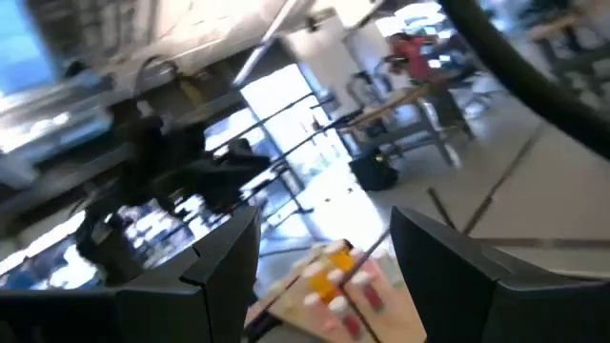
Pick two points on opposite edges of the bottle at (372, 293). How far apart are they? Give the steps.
Physical size ≈ 6.7 cm
Edges: (356, 273), (384, 307)
Size in the image = √((384 - 356)² + (307 - 273)²) = 44 px
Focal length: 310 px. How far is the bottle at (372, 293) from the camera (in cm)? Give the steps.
Depth = focal length · physical size / size in the image = 310 · 6.7 / 44 = 47.2 cm
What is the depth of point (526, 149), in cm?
257.6
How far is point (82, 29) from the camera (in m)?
2.953
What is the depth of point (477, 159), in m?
2.959
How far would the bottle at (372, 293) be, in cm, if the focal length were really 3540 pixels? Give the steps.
Depth = focal length · physical size / size in the image = 3540 · 6.7 / 44 = 539.0 cm
